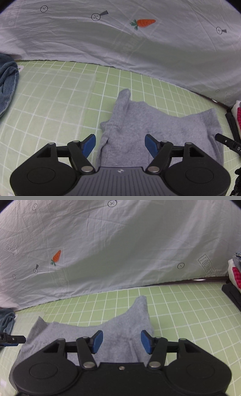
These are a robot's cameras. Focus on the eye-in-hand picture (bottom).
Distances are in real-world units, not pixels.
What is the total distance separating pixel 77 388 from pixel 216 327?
0.335m

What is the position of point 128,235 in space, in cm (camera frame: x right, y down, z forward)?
(1.6, -20.4, 28.9)

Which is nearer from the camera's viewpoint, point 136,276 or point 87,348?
point 87,348

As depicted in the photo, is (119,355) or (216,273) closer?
(119,355)

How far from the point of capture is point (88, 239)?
0.301 m

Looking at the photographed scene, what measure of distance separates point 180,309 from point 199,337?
105mm

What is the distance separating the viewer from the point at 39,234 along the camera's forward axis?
26.8 centimetres

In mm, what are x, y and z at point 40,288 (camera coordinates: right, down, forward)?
(-403, -78, 437)

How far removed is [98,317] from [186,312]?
260 millimetres

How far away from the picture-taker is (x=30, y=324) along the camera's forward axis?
349 mm

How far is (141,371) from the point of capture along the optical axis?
0.169 feet

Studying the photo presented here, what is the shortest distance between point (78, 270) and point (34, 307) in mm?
320

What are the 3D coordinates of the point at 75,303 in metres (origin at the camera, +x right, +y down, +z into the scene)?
(-0.180, -0.004, 0.402)

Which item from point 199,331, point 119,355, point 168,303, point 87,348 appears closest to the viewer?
point 87,348

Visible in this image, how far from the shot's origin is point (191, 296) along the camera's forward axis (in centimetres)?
32.9

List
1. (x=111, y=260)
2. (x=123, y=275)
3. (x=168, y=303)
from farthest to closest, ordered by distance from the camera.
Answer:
(x=123, y=275) → (x=111, y=260) → (x=168, y=303)

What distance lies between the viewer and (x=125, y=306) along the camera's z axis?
0.346 m

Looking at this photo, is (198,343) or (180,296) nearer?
(198,343)

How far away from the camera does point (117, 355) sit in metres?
0.191

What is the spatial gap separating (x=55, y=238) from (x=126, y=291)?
33.3cm

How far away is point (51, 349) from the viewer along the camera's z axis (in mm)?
70

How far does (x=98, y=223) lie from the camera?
0.872 feet

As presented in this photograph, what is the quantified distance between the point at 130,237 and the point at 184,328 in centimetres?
29.7
